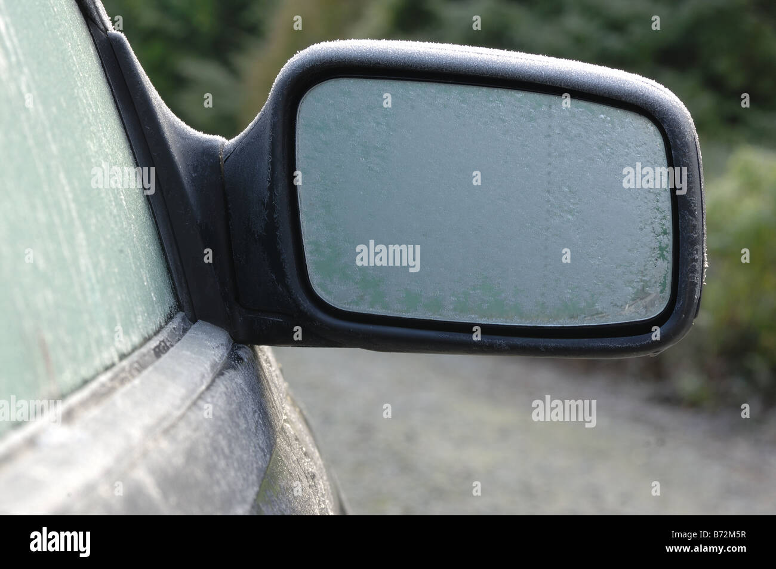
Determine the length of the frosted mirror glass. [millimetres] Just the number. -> 172
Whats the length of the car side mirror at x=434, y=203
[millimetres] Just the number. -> 255
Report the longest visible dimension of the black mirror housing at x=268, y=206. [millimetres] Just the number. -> 252
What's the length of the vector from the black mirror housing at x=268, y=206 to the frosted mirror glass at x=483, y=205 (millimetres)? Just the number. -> 96
